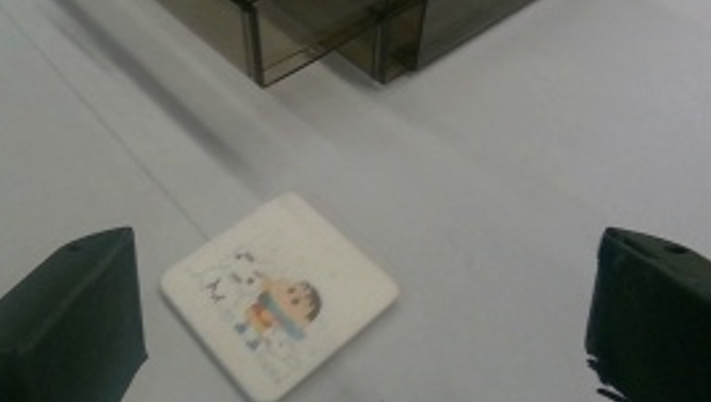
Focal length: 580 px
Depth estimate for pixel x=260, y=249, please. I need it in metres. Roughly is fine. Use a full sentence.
From the lens, pixel x=260, y=249 is about 0.19 metres away.
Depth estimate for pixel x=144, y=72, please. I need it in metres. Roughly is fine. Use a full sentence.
From the lens, pixel x=144, y=72 is about 0.25 metres away.
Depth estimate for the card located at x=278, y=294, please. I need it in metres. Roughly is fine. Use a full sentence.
From the lens, the card located at x=278, y=294 is about 0.18 metres away.
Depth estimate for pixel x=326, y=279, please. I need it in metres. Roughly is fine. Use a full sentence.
From the lens, pixel x=326, y=279 is about 0.18 metres away.
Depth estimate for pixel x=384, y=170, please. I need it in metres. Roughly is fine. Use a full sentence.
From the lens, pixel x=384, y=170 is about 0.22 metres away.
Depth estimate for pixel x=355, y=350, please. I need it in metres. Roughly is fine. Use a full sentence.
From the lens, pixel x=355, y=350 is about 0.17 metres away.
